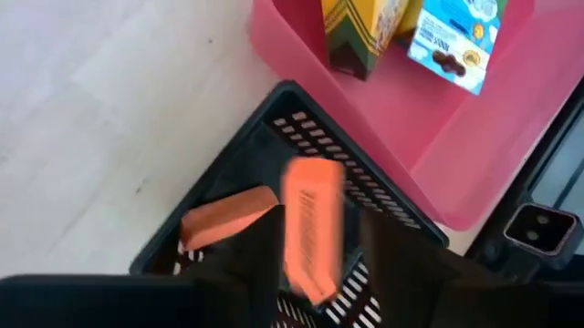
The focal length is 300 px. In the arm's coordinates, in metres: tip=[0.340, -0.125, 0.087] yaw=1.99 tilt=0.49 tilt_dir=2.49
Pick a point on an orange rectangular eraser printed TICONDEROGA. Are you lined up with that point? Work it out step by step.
Orange rectangular eraser printed TICONDEROGA: pixel (213, 221)
Spot straight below the gripper: (251, 181)
Gap right in the picture ≈ -0.027 m
Gap up in the picture ≈ -0.019 m
Picture right, in the arm's axes = (cos(yaw), sin(yaw)) = (cos(1.99), sin(1.99)) = (-0.407, 0.913)
Picture up, in the arm's axes = (-sin(yaw), cos(yaw)) = (-0.913, -0.407)
Move = gap right × picture right + gap up × picture up = -0.027 × (-0.407, 0.913) + (-0.019) × (-0.913, -0.407) = (0.028, -0.017) m
Target = tip + move = (0.340, -0.125) + (0.028, -0.017) = (0.368, -0.142) m
Length of the move = √(0.028² + (-0.017)²) = 0.033 m
Lined up (within 0.02 m)? 0.033 ≥ 0.02, so no
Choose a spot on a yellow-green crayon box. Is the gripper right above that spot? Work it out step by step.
Yellow-green crayon box: pixel (361, 21)
Spot straight below the gripper: (251, 181)
Gap right in the picture ≈ 0.036 m
Gap up in the picture ≈ 0.083 m
Picture right, in the arm's axes = (cos(yaw), sin(yaw)) = (cos(1.99), sin(1.99)) = (-0.407, 0.913)
Picture up, in the arm's axes = (-sin(yaw), cos(yaw)) = (-0.913, -0.407)
Move = gap right × picture right + gap up × picture up = 0.036 × (-0.407, 0.913) + 0.083 × (-0.913, -0.407) = (-0.090, -0.001) m
Target = tip + move = (0.340, -0.125) + (-0.090, -0.001) = (0.250, -0.126) m
Length of the move = √((-0.090)² + (-0.001)²) = 0.090 m
Lined up (within 0.02 m)? 0.090 ≥ 0.02, so no
